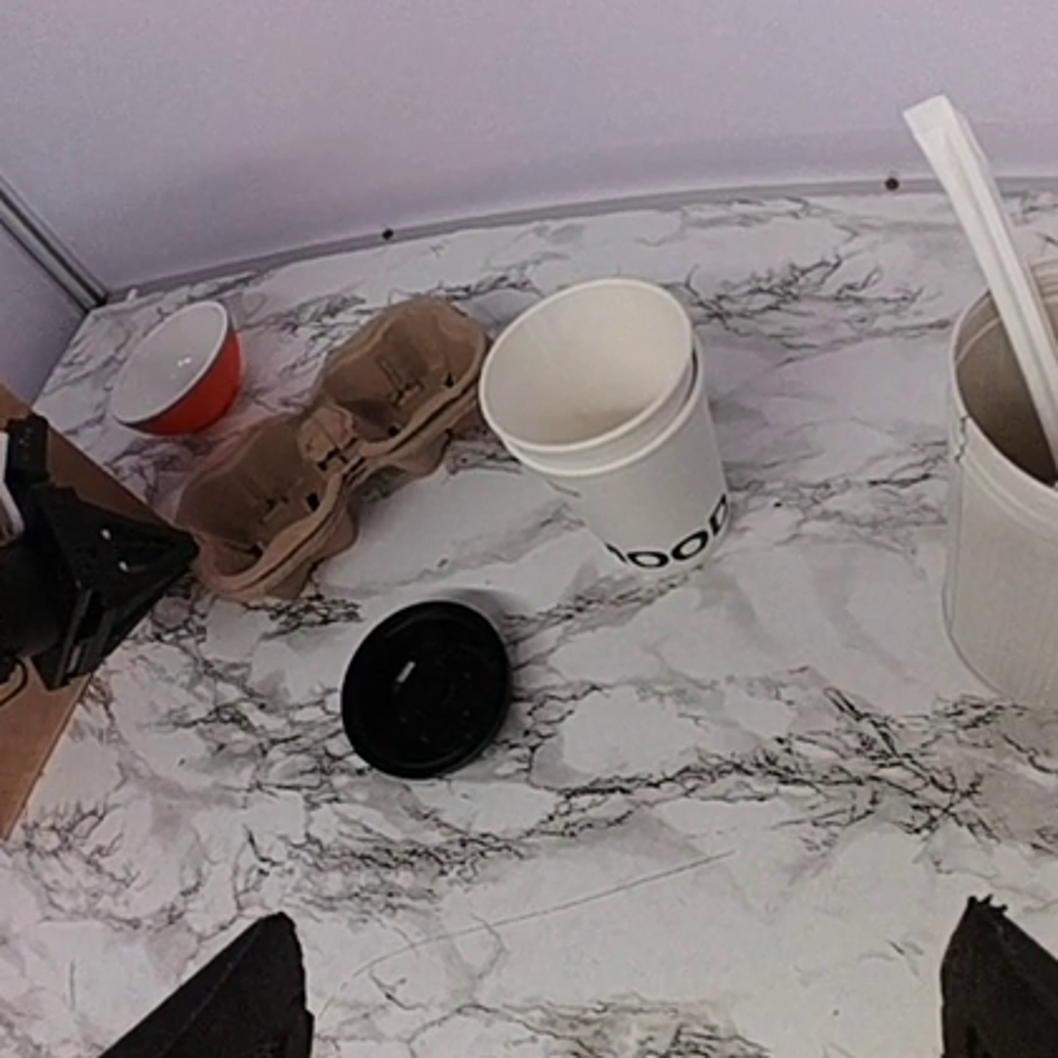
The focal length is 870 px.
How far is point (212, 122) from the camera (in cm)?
61.7
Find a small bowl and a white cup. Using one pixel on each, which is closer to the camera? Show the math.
Small bowl: at (175, 386), depth ≈ 61.0 cm
White cup: at (595, 401), depth ≈ 37.0 cm
Comparison: 37.0 < 61.0
Closer: white cup
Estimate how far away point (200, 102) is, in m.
0.600
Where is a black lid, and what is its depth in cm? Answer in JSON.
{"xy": [426, 678], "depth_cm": 42.7}
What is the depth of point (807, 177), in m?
0.558
